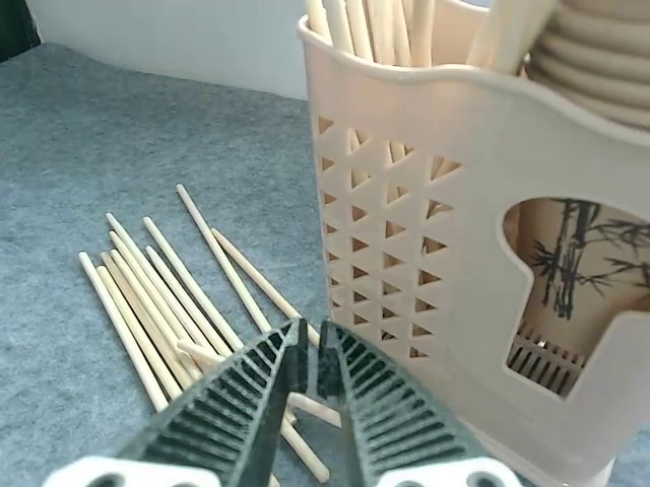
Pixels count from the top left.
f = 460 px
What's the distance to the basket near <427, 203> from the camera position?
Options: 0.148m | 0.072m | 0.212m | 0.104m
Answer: 0.148m
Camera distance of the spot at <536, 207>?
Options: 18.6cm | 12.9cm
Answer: 12.9cm
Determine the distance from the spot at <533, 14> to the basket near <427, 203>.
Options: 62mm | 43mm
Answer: 62mm
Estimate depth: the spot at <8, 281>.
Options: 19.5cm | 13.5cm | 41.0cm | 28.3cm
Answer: 28.3cm
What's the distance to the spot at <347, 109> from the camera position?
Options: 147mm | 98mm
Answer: 147mm
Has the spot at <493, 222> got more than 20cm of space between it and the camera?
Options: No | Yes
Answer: No
